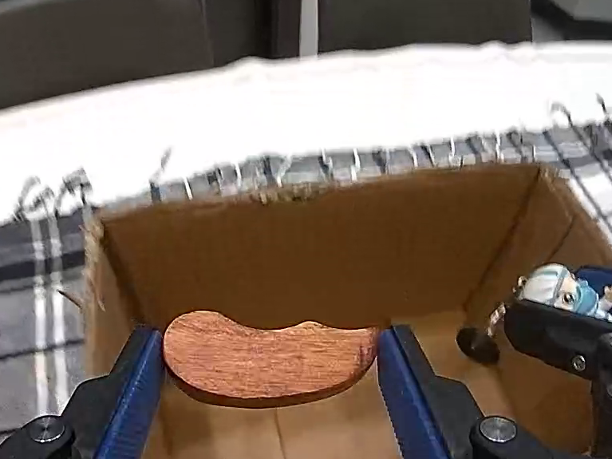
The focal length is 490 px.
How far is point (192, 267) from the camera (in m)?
0.24
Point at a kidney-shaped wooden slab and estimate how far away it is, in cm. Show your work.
Location: (225, 362)
Edges: (163, 352), (363, 373)
Size in pixels = √((363 - 163)² + (373 - 352)²) = 201 px
True size ≈ 5.0 cm
Depth = focal length · true size / size in pixels = 490 · 5.0 / 201 = 12.2 cm
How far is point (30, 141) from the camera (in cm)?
48.0
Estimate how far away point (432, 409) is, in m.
0.08
